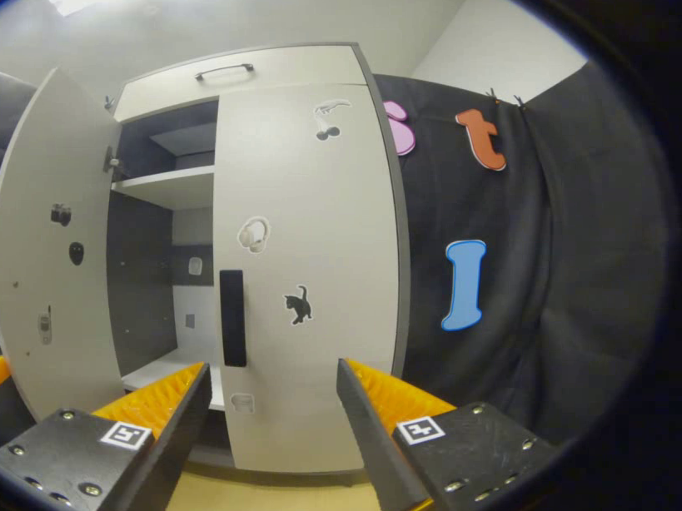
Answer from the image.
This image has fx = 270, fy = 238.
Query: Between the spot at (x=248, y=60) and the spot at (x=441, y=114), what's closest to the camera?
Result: the spot at (x=248, y=60)
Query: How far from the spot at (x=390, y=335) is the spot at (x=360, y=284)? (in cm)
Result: 9.5cm
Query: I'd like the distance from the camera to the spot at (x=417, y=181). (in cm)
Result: 75.4cm
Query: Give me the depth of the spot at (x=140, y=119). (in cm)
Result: 34.1cm
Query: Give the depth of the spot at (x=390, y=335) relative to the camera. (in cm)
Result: 35.6cm
